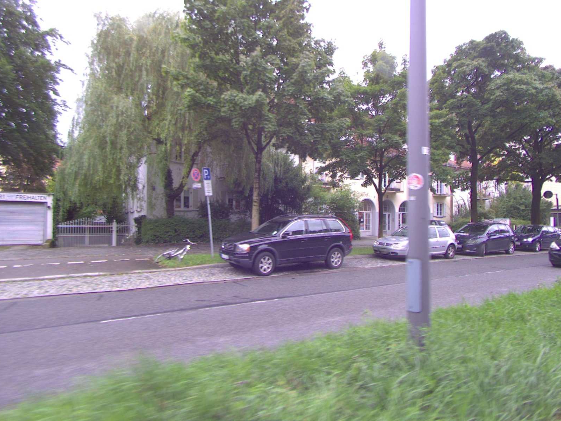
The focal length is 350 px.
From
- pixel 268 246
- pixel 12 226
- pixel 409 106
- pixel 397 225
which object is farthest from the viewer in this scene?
pixel 397 225

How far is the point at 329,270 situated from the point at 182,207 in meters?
14.4

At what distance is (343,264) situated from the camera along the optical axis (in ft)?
40.6

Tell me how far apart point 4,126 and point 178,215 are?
9.31m

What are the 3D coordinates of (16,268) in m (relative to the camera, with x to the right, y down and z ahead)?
(-7.58, 1.59, 9.75)

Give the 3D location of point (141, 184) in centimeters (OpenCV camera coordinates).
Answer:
(-808, -149, 1993)

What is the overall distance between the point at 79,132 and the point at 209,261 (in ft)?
27.1

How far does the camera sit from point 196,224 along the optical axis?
19.4m

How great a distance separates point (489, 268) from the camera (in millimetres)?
10867

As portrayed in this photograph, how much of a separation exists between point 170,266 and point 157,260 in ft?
3.36

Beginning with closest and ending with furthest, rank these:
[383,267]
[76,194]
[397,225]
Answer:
[383,267]
[76,194]
[397,225]

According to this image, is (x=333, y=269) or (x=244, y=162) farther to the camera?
(x=244, y=162)

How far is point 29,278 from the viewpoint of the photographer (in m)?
8.69

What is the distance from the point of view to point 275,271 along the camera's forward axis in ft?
34.3

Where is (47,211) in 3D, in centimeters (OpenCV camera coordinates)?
(-1279, 3, 1869)

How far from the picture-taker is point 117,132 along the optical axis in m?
14.4

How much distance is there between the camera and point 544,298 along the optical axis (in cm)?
508

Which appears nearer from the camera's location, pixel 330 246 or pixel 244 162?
pixel 330 246

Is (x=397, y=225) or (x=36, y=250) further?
(x=397, y=225)

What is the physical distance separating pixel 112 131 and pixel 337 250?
10.8 meters

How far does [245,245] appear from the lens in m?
10.0

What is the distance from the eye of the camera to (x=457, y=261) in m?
13.0

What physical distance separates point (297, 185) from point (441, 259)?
9.84 metres
